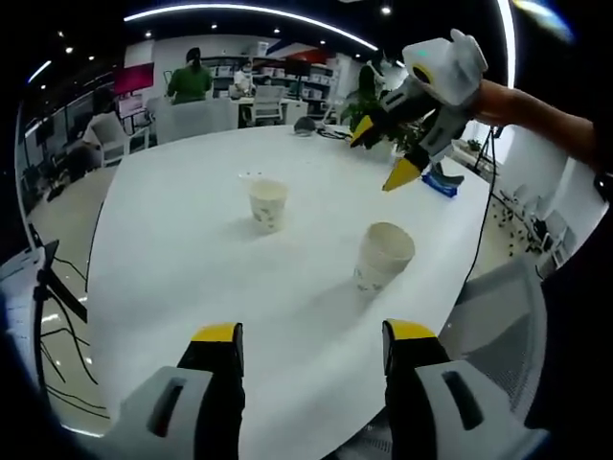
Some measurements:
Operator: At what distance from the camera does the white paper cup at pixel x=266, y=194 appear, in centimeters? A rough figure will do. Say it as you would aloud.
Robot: thirty-six centimetres
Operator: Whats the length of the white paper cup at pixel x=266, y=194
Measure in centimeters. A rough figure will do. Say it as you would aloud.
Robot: ten centimetres
